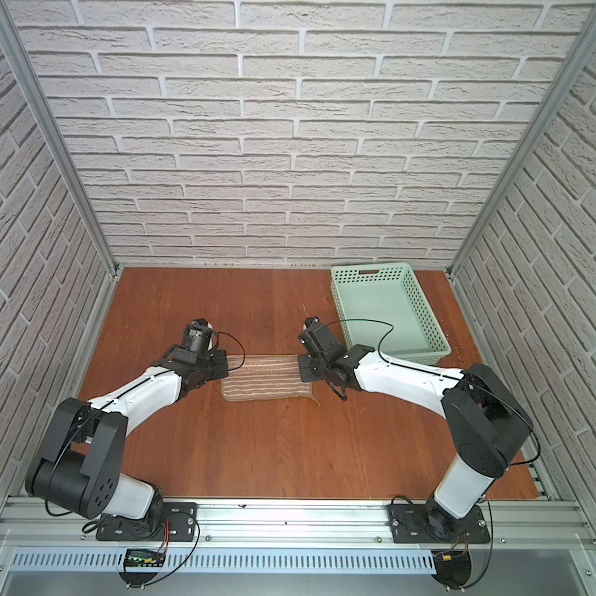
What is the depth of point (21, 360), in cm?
81.5
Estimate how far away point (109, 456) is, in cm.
43.9
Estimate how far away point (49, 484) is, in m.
0.440
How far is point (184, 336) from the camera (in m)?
0.731
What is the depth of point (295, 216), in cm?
111.9
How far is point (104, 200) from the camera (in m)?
1.072
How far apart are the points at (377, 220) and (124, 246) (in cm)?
83.1
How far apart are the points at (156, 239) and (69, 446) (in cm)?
80.9
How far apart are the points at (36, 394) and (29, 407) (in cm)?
3.8
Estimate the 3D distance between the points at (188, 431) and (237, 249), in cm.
60.5
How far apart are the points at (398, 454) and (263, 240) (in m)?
0.732
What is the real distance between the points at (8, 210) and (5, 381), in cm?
36.3
